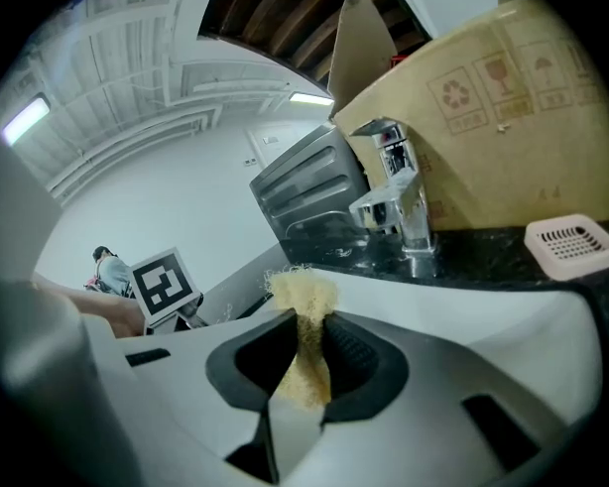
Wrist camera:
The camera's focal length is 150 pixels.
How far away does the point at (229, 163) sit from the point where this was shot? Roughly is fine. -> ~1.8 meters
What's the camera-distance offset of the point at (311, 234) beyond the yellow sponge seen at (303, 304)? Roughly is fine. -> ~0.5 meters
